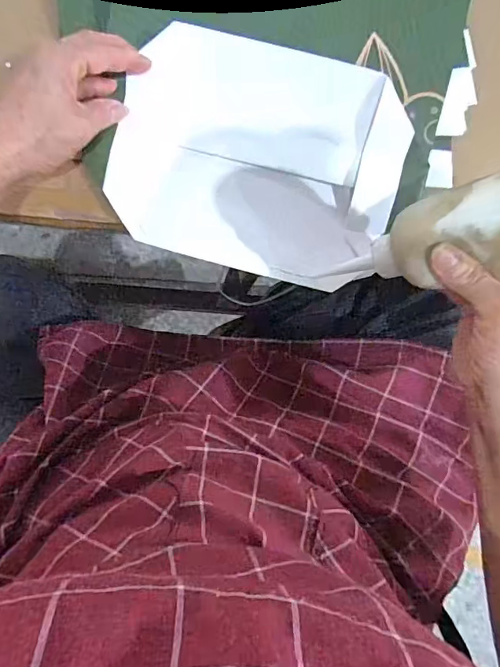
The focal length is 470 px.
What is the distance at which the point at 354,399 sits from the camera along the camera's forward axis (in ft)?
1.389

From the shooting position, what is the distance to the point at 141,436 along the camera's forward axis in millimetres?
349

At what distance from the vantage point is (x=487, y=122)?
2.123 feet

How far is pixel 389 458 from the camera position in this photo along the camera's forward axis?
0.397m

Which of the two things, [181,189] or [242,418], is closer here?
[181,189]

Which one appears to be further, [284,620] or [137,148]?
[137,148]

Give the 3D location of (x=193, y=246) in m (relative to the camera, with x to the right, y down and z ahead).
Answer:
(-0.043, -0.066, 0.358)

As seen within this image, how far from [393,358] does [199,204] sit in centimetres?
21.9

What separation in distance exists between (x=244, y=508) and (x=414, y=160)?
11.28 inches

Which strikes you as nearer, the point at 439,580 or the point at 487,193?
the point at 487,193

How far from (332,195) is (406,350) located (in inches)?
6.17

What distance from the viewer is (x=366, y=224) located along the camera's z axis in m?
0.378

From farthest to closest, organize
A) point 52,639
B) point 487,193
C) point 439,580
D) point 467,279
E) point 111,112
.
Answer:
1. point 439,580
2. point 111,112
3. point 467,279
4. point 487,193
5. point 52,639

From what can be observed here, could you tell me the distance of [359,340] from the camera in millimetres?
461

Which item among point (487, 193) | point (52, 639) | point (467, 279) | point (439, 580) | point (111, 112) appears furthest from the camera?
point (439, 580)

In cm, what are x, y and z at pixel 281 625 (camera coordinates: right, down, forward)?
(1.0, 9.2, 14.7)

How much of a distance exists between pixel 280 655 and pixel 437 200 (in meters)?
0.241

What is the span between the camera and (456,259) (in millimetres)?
276

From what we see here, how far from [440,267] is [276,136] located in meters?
0.174

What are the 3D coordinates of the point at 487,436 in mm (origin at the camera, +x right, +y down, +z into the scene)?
(151, 66, 299)

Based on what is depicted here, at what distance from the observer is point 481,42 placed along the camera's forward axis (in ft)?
1.979

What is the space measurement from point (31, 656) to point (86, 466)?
0.765 feet

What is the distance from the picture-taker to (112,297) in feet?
3.410
